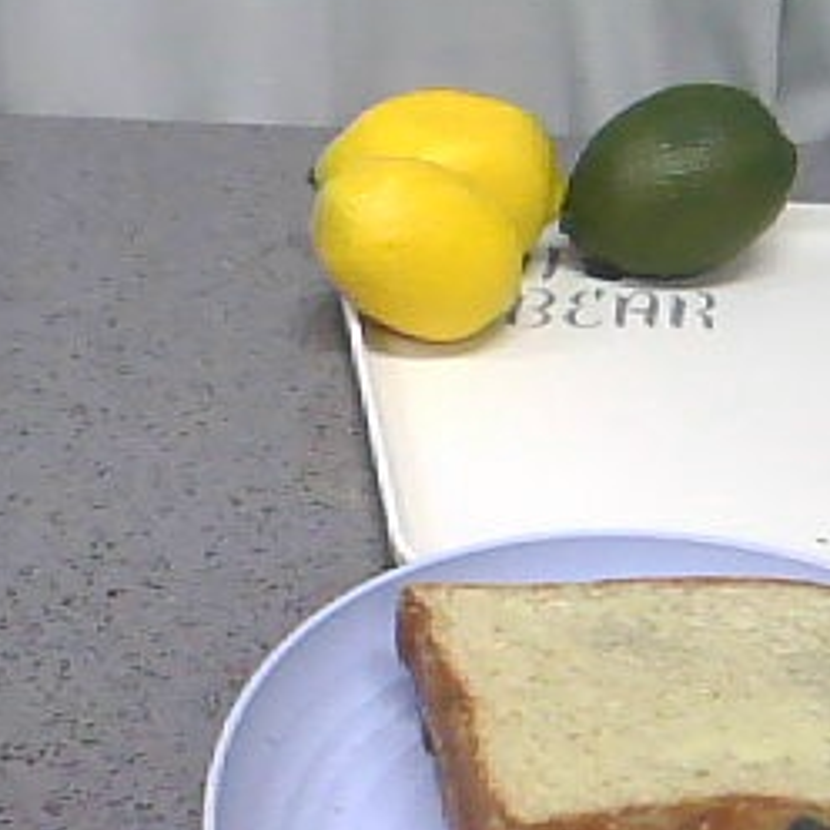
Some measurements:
Tell me the width of the whole lemon @ (416, 245) in the real world. (in centimetres) A rough figure will do. 5 cm
what length is the whole lemon @ (416, 245)
(in centimetres) A rough figure will do. 7 cm
Taking depth into account, what's the distance between the top slice @ (634, 731) and the whole lemon @ (416, 245)? (in centimetres) A rough figure will do. 26 cm
Identify the one closer to the camera: the whole lemon @ (416, 245) or the top slice. The top slice
